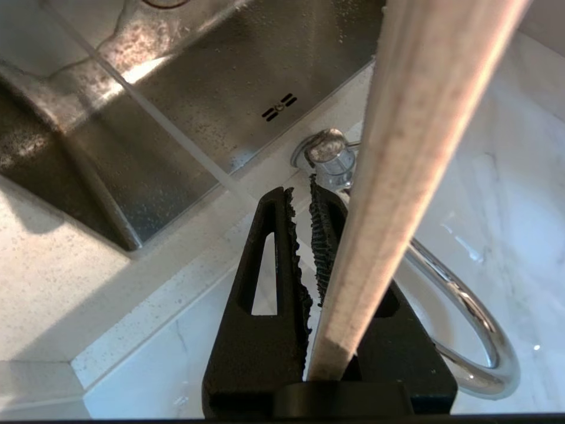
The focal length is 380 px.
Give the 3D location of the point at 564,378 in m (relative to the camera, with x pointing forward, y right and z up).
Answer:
(0.446, 0.326, -0.193)

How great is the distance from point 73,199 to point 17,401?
0.677 ft

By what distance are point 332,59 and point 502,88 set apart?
289 mm

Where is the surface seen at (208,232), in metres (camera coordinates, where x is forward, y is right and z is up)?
(0.487, -0.097, -0.026)

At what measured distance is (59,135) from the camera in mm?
473

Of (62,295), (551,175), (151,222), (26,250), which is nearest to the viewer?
(26,250)

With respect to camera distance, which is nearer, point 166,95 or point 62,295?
point 62,295

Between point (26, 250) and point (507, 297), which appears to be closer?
point (26, 250)

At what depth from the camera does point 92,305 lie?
1.358 feet

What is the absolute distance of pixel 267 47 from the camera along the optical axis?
51.6 centimetres

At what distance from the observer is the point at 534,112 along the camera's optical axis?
577 mm

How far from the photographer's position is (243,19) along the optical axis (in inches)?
20.85

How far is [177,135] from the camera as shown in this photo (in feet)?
1.56

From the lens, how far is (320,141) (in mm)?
475

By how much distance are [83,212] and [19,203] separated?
0.11 meters

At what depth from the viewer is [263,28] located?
0.53 metres

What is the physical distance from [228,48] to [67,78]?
20.8cm

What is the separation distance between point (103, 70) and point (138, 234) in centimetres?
21.6

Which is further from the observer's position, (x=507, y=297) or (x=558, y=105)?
(x=558, y=105)

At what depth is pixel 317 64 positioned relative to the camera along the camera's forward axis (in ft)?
1.66

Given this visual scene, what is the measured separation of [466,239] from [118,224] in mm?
445

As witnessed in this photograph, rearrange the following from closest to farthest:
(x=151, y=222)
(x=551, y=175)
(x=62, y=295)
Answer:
(x=62, y=295) < (x=151, y=222) < (x=551, y=175)

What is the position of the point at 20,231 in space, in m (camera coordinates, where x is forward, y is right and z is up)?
(0.269, -0.195, -0.015)
